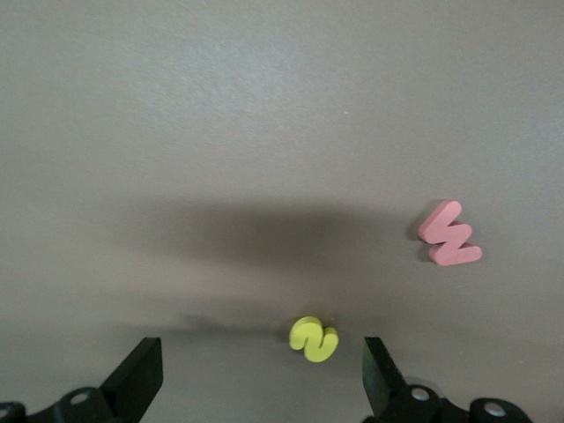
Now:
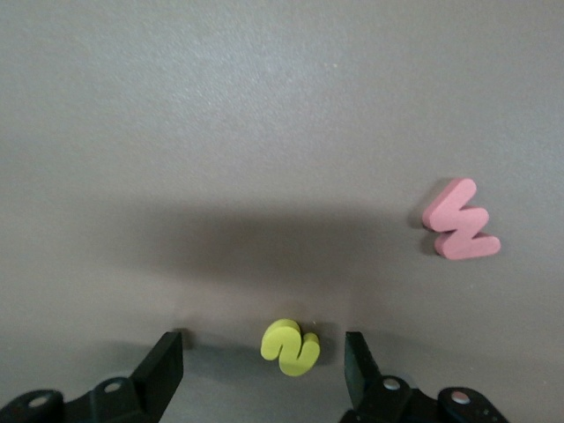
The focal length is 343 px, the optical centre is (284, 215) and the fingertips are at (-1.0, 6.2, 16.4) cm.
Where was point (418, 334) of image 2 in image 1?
[417, 326]
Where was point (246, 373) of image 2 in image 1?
[271, 355]
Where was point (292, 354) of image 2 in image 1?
[315, 345]
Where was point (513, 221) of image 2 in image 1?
[492, 233]
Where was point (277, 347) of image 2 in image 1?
[303, 340]
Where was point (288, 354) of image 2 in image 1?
[312, 345]
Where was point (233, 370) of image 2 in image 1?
[258, 352]
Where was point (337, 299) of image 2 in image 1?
[349, 297]
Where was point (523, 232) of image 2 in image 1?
[501, 241]
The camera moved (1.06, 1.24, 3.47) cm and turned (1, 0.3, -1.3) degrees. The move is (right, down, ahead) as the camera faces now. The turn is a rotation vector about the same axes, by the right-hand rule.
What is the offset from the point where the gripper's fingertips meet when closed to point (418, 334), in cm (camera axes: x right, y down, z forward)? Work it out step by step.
Match in image 1: (417, 326)
Lens distortion: small
Corrected for the turn = (417, 326) rotated by (-1, -0.3, 1.3) degrees = (413, 335)
Shift in x = 413 - 418 = -5 px, too small to triangulate
Estimated depth ~ 15.8 cm
Right of the camera = (x - centre x) * depth / focal length = (418 - 284) * 15.8 / 343 = 6.2 cm
Down from the camera = (y - centre y) * depth / focal length = (334 - 215) * 15.8 / 343 = 5.5 cm
Offset = (right, down, depth) - fingertips = (6.2, 5.5, 15.8) - (-1.0, 6.2, 16.4) = (7.2, -0.7, -0.6) cm
Between the fingers? no
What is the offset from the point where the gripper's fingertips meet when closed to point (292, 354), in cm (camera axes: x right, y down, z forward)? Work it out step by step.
Match in image 1: (315, 345)
Lens distortion: small
Corrected for the turn = (315, 345) rotated by (-1, -0.3, 1.3) degrees = (310, 352)
Shift in x = 310 - 292 = 18 px
Pixels from centre = 310 - 284 = 26 px
Depth = (focal length * move right - pixels from centre * move ahead) / shift = (343 * 1.06 - 26 * 3.47) / 18 = (363.58 - 90.22) / 18 = 273.36 / 18 = 15.2 cm
Right of the camera = (x - centre x) * depth / focal length = (292 - 284) * 15.2 / 343 = 0.4 cm
Down from the camera = (y - centre y) * depth / focal length = (354 - 215) * 15.2 / 343 = 6.2 cm
Offset = (right, down, depth) - fingertips = (0.4, 6.2, 15.2) - (-1.0, 6.2, 16.4) = (1.4, 0.0, -1.2) cm
Between the fingers? yes
